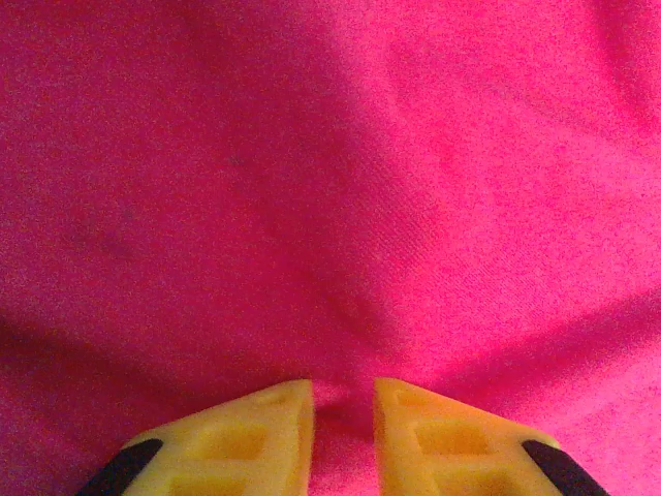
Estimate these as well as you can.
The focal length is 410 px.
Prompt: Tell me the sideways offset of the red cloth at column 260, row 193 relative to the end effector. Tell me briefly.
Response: About 14 mm left, I think.

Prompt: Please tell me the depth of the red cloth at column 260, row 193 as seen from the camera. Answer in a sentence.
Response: I'd estimate 71 mm.

